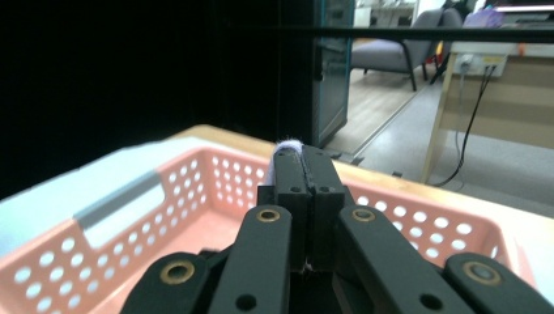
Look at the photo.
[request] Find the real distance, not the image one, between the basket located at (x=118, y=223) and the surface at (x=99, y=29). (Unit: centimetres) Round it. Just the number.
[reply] 98
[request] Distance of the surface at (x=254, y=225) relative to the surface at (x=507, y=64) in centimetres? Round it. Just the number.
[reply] 139
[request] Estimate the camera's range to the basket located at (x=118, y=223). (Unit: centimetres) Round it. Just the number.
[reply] 34
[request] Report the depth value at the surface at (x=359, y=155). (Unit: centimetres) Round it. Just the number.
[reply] 181
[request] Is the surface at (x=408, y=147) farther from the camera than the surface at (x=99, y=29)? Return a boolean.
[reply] True
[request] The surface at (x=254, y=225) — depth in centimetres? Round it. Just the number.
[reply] 7
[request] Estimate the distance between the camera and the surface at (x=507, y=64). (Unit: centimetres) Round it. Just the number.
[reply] 107
